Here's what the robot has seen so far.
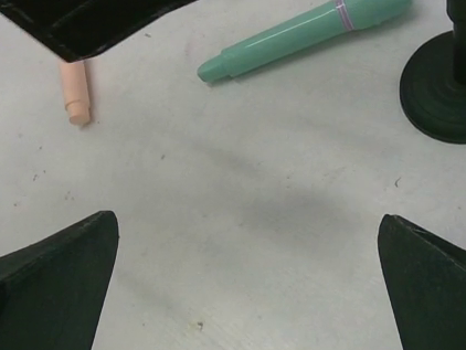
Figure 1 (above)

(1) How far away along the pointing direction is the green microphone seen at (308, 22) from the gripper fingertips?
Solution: 12.3 in
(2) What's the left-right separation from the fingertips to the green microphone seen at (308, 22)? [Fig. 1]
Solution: Right by 2.2 in
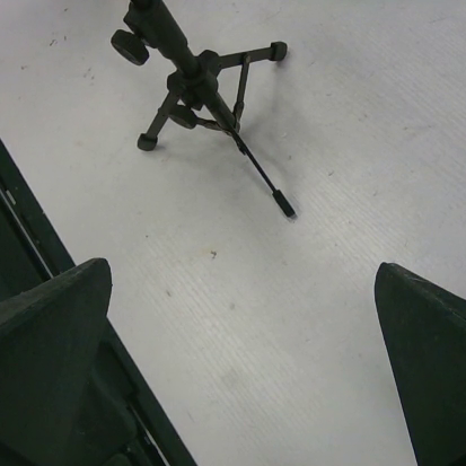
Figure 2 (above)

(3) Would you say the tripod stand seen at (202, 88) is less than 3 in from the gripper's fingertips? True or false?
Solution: False
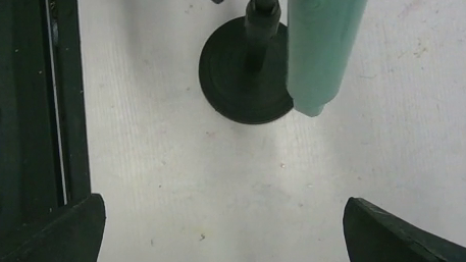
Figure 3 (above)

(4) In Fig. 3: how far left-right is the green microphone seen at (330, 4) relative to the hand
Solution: Right by 1.6 in
